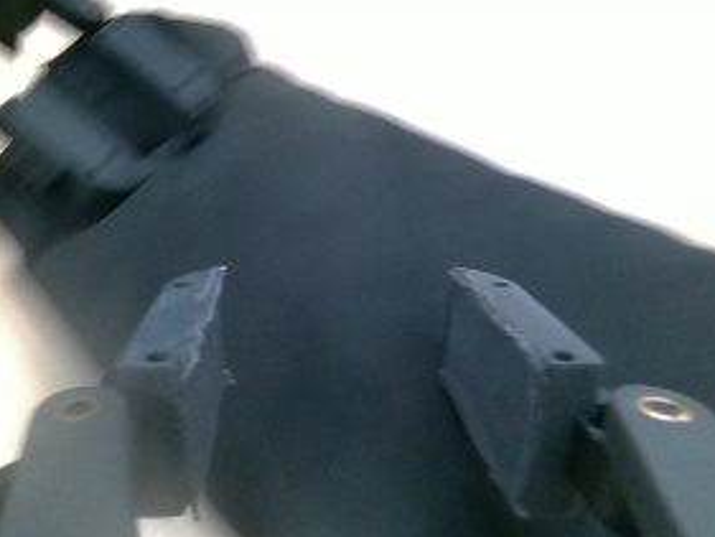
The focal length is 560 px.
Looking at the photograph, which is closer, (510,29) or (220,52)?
(220,52)

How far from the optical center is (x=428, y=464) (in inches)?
4.09

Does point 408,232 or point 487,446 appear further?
point 408,232

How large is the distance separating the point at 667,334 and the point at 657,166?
5.17 inches

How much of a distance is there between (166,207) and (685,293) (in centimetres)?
14.7

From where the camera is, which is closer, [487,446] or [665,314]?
[487,446]

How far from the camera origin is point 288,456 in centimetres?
11.2

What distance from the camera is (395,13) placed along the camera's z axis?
341 mm

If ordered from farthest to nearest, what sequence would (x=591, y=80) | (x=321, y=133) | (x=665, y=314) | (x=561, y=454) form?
(x=591, y=80)
(x=321, y=133)
(x=665, y=314)
(x=561, y=454)

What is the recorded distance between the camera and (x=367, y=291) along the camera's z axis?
0.15 meters

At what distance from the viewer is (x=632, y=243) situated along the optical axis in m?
0.16

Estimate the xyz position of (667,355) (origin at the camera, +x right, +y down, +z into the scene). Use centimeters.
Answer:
(6.7, 1.9, 12.8)

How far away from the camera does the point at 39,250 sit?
0.17m

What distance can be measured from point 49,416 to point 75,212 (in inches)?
5.04

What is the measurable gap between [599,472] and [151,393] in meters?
0.06

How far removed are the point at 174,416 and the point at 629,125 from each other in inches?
9.81

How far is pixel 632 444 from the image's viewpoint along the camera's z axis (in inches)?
2.54

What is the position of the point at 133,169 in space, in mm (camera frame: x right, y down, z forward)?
(-74, -33, 175)

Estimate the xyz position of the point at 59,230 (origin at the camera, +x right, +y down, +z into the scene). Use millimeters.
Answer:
(-99, -13, 173)

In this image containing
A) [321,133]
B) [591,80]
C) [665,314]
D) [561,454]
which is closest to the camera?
[561,454]

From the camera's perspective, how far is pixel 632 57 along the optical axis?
0.29 m

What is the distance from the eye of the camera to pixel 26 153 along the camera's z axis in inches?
5.67

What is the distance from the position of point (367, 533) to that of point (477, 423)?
0.089ft
